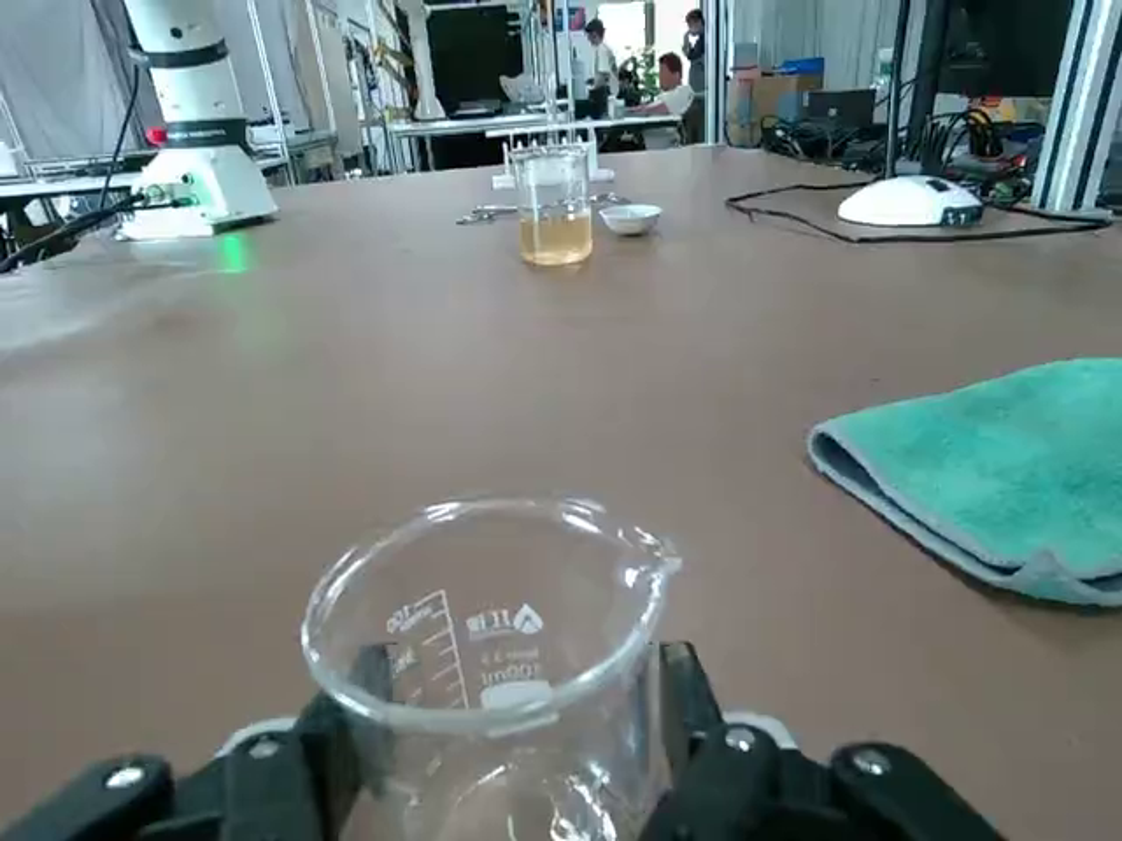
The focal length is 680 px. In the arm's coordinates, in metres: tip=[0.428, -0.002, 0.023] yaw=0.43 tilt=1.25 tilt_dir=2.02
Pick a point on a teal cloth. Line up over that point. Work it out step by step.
Teal cloth: at (1000, 472)
Spot straight below the gripper: (526, 661)
Offset right in the image ≈ 0.163 m
Offset up in the image ≈ 0.090 m
Image right, in the arm's axes = (cos(yaw), sin(yaw)) = (cos(0.43), sin(0.43)) = (0.909, 0.417)
Image up, in the arm's axes = (-sin(yaw), cos(yaw)) = (-0.417, 0.909)
Move = offset right × image right + offset up × image up = 0.163 × (0.909, 0.417) + 0.090 × (-0.417, 0.909) = (0.111, 0.150) m
Goal = tip + move = (0.428, -0.002) + (0.111, 0.150) = (0.539, 0.148) m
Distance to move = √(0.111² + 0.150²) = 0.187 m
Already lined up (within 0.02 m)? 0.187 ≥ 0.02, so no
